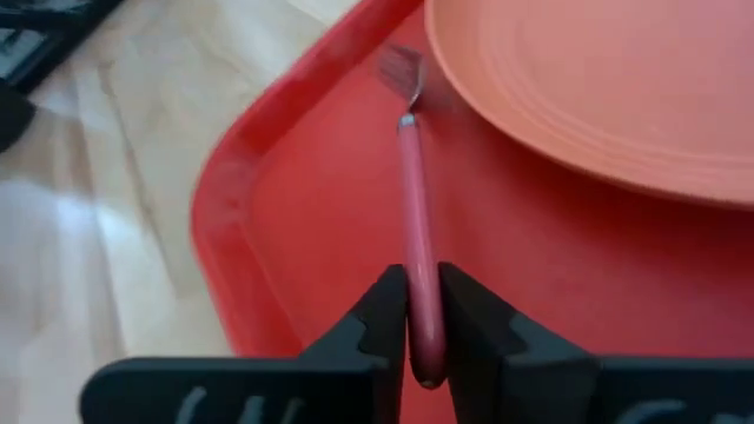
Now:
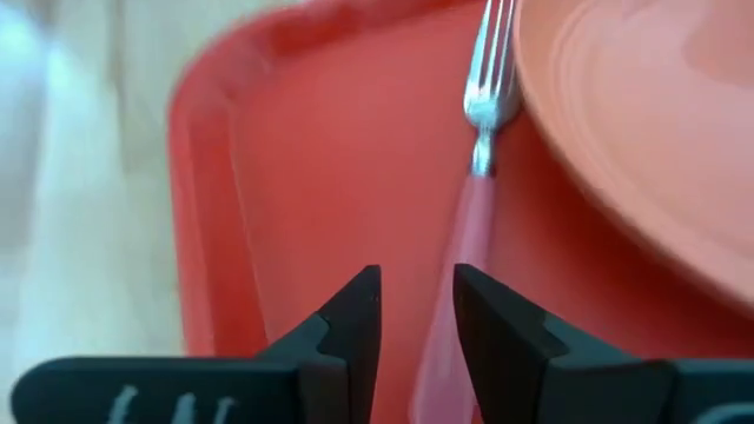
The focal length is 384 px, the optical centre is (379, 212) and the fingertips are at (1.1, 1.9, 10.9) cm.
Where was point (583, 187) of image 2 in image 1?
[544, 154]
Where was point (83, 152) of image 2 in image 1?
[147, 297]
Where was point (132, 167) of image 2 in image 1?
[183, 295]
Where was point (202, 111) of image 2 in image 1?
[217, 229]
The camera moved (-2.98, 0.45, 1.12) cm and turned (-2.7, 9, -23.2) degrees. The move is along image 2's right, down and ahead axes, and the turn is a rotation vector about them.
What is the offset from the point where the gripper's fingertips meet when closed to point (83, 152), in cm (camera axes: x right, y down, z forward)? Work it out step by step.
Match in image 1: (147, 297)
Lens distortion: small
With the camera's turn undone = (147, 297) rotated by (2.7, -9, 23.2) degrees = (44, 165)
Shift in x = 44 − 83 = -39 px
Pixels from centre = 44 − 379 = -335 px
Depth = (focal length × move right − pixels from centre × move ahead) ÷ shift = (384 × (-2.98) − (-335) × 1.12) ÷ (-39) = (-1144.32 − (-375.2)) ÷ (-39) = -769.12 ÷ (-39) = 19.7 cm
Right of the camera ≈ -15.5 cm
Down from the camera ≈ -3.1 cm
From the fingertips = (right, down, depth) − fingertips = (-15.5, -3.1, 19.7) − (1.1, 1.9, 10.9) = (-16.6, -5.0, 8.8) cm
Would closing now pinch that exact spot? no
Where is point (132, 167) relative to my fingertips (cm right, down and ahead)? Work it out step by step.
Match in image 1: (183, 295)
Lens distortion: small
With the camera's turn undone = (183, 295) rotated by (2.7, -9, 23.2) degrees = (86, 180)
Shift in x = 86 − 132 = -46 px
Pixels from centre = 86 − 379 = -293 px
Depth = (focal length × move right − pixels from centre × move ahead) ÷ shift = (384 × (-2.98) − (-293) × 1.12) ÷ (-46) = (-1144.32 − (-328.16)) ÷ (-46) = -816.16 ÷ (-46) = 17.7 cm
Right of the camera = (x − centre x) × depth ÷ focal length = (132 − 379) × 17.7 ÷ 384 = -11.4 cm
Down from the camera = (y − centre y) × depth ÷ focal length = (167 − 212) × 17.7 ÷ 384 = -2.1 cm
From the fingertips = (right, down, depth) − fingertips = (-11.4, -2.1, 17.7) − (1.1, 1.9, 10.9) = (-12.5, -4.0, 6.8) cm
Would closing now pinch that exact spot? no
